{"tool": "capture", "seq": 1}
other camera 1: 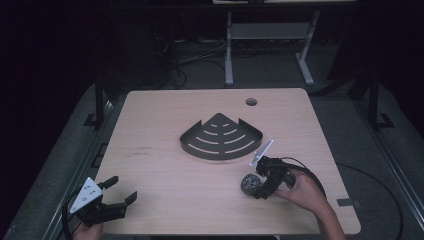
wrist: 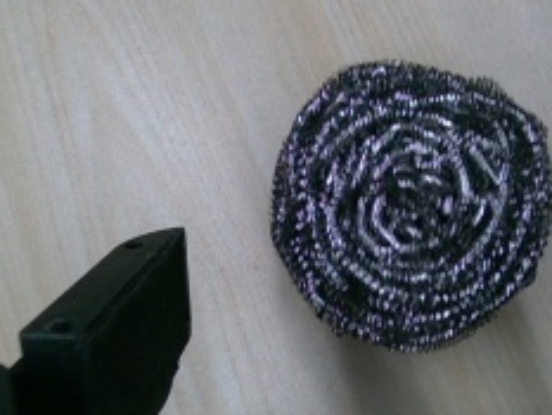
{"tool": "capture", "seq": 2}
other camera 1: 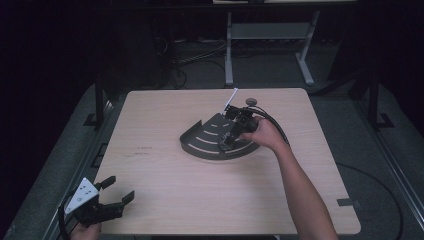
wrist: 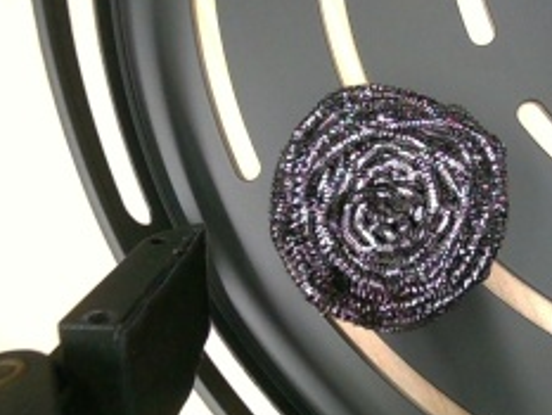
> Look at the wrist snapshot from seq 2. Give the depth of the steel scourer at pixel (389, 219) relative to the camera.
11.5 centimetres
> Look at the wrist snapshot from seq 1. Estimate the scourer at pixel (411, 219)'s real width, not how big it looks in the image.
5.4 centimetres
